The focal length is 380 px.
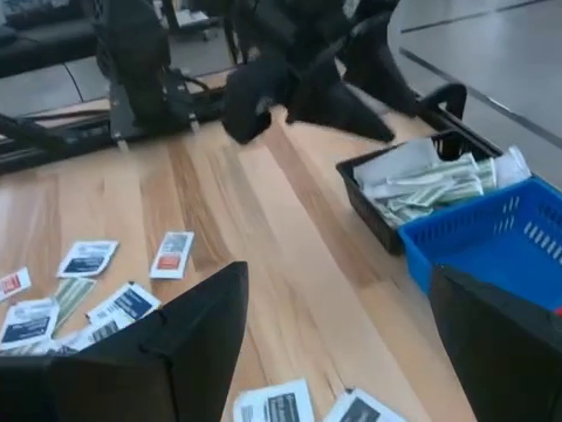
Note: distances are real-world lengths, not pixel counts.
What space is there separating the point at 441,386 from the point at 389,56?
251 millimetres

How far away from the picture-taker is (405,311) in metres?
0.32

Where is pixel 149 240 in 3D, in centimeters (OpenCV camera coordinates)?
(-14.2, 3.2, 42.1)

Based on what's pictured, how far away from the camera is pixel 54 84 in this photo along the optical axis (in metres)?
0.84

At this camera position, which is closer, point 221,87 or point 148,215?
point 148,215

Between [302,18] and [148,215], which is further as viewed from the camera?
[148,215]

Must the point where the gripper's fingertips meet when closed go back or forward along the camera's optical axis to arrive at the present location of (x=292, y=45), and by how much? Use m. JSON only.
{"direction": "forward", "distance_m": 0.156}

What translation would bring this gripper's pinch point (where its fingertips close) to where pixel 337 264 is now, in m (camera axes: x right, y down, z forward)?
(0.038, 0.033, 0.260)

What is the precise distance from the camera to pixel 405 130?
527 millimetres

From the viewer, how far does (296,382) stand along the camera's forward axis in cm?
28.8

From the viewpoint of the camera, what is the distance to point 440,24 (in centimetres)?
327.6

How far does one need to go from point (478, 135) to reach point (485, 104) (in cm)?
207.3

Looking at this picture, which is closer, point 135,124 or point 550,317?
point 550,317

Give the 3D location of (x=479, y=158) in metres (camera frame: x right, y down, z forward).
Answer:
(0.216, -0.057, 0.399)

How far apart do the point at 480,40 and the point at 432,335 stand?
334.7 centimetres

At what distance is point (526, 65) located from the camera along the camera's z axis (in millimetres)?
2534

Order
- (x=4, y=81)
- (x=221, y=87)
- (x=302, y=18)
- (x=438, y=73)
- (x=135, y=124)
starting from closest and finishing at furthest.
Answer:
1. (x=302, y=18)
2. (x=135, y=124)
3. (x=221, y=87)
4. (x=4, y=81)
5. (x=438, y=73)

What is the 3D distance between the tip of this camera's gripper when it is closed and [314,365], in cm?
21.5

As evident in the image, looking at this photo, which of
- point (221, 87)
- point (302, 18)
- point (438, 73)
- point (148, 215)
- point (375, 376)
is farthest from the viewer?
point (438, 73)

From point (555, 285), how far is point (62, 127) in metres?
0.65

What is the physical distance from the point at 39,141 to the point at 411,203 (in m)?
0.50

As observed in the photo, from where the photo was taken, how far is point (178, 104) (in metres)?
0.59

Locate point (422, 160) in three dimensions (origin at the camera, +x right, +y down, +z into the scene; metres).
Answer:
(0.148, -0.053, 0.389)

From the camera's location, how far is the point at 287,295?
34.8cm

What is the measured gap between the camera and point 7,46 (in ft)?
2.50

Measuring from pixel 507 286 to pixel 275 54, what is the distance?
273 mm

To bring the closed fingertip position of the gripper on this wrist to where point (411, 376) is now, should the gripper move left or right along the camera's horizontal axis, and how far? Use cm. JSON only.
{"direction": "right", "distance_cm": 8.2}
